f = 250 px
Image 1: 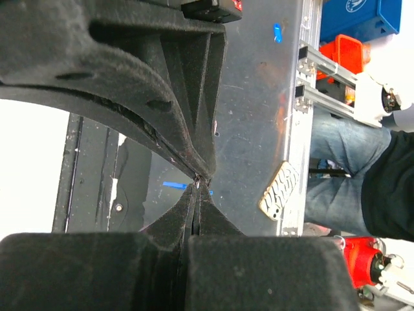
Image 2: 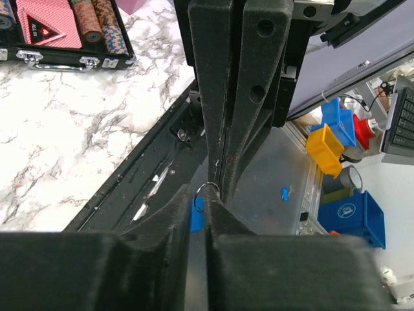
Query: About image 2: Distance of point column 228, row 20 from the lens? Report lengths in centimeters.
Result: 11.8 cm
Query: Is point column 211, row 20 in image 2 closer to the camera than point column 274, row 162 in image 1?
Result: Yes
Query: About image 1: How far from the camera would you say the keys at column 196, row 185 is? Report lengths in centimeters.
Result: 14.2 cm
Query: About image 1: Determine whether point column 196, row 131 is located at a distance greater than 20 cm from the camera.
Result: No
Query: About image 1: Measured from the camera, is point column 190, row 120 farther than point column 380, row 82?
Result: No
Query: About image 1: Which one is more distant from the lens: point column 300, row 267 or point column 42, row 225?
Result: Point column 42, row 225
